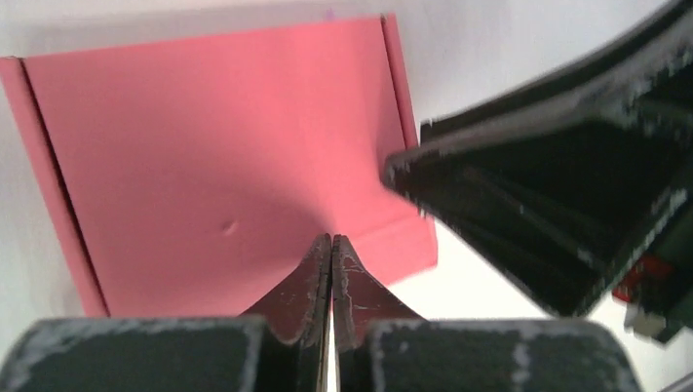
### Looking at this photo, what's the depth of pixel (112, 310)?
About 0.121 m

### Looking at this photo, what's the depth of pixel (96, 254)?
About 0.119 m

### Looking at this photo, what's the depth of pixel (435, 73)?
About 0.203 m

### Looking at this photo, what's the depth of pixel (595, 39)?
About 0.260 m

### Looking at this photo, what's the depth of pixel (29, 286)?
About 0.131 m

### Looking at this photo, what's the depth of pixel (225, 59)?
About 0.134 m

